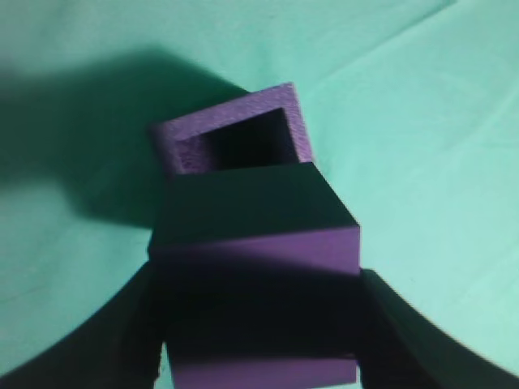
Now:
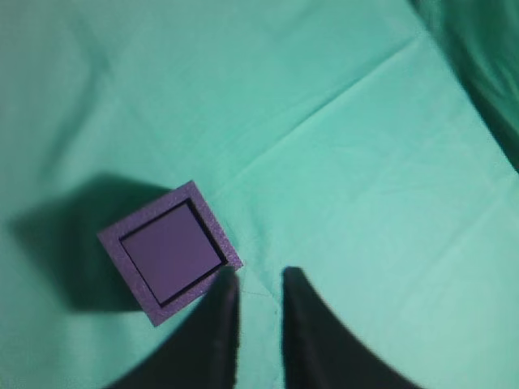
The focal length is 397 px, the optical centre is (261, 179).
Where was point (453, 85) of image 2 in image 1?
out of view
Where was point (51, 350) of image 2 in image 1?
[26, 270]
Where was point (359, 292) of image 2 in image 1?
[413, 263]
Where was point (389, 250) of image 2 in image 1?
[461, 219]
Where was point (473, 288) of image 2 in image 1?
out of view
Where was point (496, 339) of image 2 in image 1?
out of view
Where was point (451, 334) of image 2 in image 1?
[497, 324]
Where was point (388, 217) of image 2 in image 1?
[472, 180]
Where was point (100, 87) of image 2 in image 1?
out of view
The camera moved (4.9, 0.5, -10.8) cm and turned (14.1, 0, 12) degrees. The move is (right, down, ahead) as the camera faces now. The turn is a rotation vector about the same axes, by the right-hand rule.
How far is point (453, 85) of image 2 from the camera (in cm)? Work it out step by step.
In image 1: out of view, so can't triangulate
Depth ≈ 52.9 cm
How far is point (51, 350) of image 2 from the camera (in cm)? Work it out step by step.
In image 1: (26, 270)
Lens distortion: small
With the camera's turn undone = (26, 270) rotated by (-14.1, 0, -12) degrees = (38, 435)
Shift in y = 435 − 350 = 85 px
Pixels from centre = 435 − 179 = 256 px
Depth = (focal length × move down − pixels from centre × move ahead) ÷ shift = (397 × 0.5 − 256 × (-10.8)) ÷ 85 = (198.5 − (-2764.8)) ÷ 85 = 2963.3 ÷ 85 = 34.9 cm
